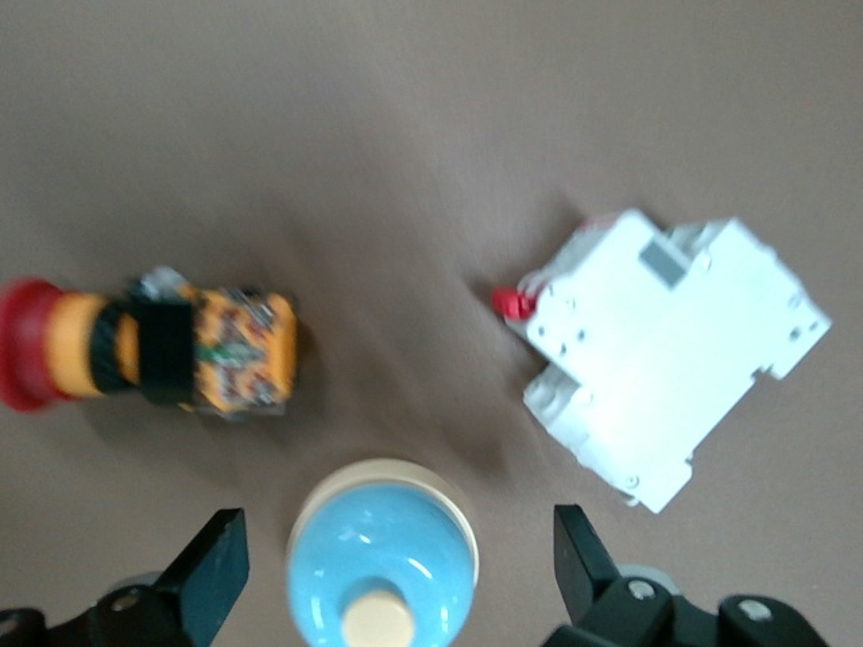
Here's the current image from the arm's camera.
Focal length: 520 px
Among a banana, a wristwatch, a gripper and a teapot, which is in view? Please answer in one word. Gripper
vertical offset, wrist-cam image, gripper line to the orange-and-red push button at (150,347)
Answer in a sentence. In tool coordinates, the vertical delta from the gripper's pointing axis to the orange-and-red push button at (150,347) is 56 mm up.
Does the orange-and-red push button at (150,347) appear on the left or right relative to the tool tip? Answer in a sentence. In the photo, the orange-and-red push button at (150,347) is found to the left of the gripper.
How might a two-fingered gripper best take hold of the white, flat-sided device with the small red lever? Grip its opposite edges, avoiding the lever.
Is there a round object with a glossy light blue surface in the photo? Yes, there is.
